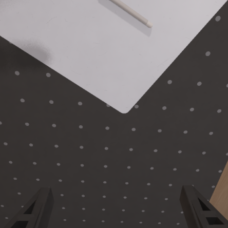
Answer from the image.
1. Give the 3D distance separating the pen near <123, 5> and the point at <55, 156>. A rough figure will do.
37 cm
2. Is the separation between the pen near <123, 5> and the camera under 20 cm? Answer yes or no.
No
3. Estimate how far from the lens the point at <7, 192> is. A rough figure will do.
59 cm
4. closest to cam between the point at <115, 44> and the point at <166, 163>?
The point at <115, 44>
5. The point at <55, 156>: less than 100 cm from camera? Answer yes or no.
Yes
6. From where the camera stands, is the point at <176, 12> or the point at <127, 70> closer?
The point at <176, 12>
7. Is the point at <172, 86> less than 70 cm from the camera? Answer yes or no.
Yes
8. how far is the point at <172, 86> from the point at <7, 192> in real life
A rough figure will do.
52 cm
